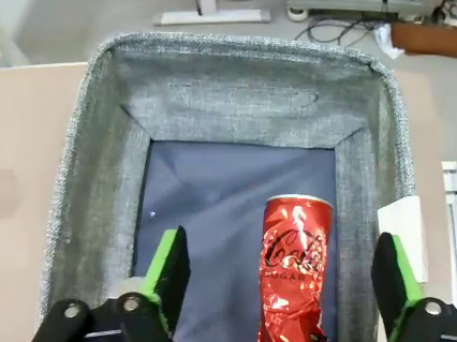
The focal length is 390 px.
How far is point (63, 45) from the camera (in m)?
1.509
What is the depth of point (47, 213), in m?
0.325
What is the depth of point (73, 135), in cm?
23.1
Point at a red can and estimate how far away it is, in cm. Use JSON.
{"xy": [294, 301], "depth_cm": 24.0}
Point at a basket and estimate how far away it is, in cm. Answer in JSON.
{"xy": [234, 87], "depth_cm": 31.3}
